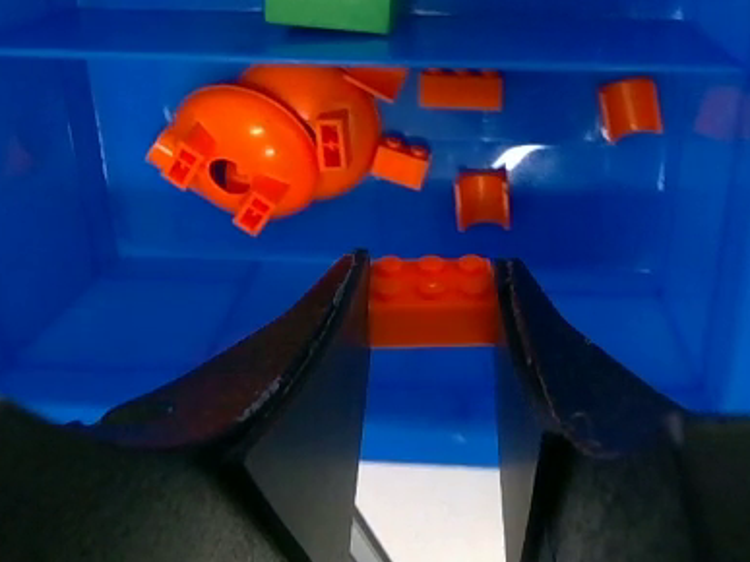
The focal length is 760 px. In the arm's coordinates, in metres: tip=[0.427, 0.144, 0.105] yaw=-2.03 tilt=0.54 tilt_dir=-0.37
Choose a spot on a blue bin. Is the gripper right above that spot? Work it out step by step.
Blue bin: at (30, 31)
Going straight down, the gripper lands at: (434, 271)
Error right in the picture ≈ -0.107 m
Error up in the picture ≈ 0.038 m
Picture right, in the arm's axes = (cos(yaw), sin(yaw)) = (cos(-2.03), sin(-2.03)) = (-0.443, -0.896)
Picture up, in the arm's axes = (-sin(yaw), cos(yaw)) = (0.896, -0.443)
Move = error right · picture right + error up · picture up = -0.107 · (-0.443, -0.896) + 0.038 · (0.896, -0.443) = (0.081, 0.079) m
New position = tip + move = (0.427, 0.144) + (0.081, 0.079) = (0.508, 0.223) m
Distance to move = √(0.081² + 0.079²) = 0.113 m
Lined up (within 0.02 m)? 0.113 ≥ 0.02, so no
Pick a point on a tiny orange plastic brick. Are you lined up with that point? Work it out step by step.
Tiny orange plastic brick: at (628, 99)
Going straight down, the gripper lands at: (434, 271)
Error right in the picture ≈ 0.048 m
Error up in the picture ≈ 0.015 m
Picture right, in the arm's axes = (cos(yaw), sin(yaw)) = (cos(-2.03), sin(-2.03)) = (-0.443, -0.896)
Picture up, in the arm's axes = (-sin(yaw), cos(yaw)) = (0.896, -0.443)
Move = error right · picture right + error up · picture up = 0.048 · (-0.443, -0.896) + 0.015 · (0.896, -0.443) = (-0.008, -0.050) m
New position = tip + move = (0.427, 0.144) + (-0.008, -0.050) = (0.419, 0.094) m
Distance to move = √((-0.008)² + (-0.050)²) = 0.051 m
Lined up (within 0.02 m)? 0.051 ≥ 0.02, so no
